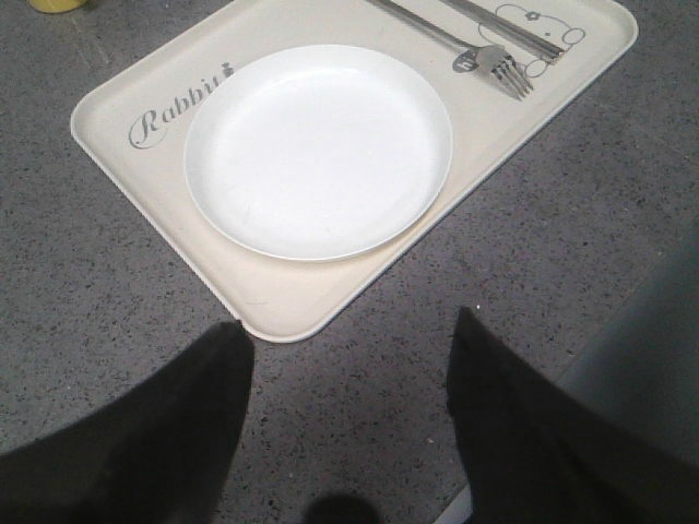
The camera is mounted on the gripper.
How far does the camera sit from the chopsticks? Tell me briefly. Roughly 43.0 cm from the viewpoint.
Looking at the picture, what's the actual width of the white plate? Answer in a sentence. It's about 18.3 cm across.
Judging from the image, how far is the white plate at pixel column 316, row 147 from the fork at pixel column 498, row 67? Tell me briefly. approx 15.5 cm
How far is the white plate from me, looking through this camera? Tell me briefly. Around 38.5 cm.
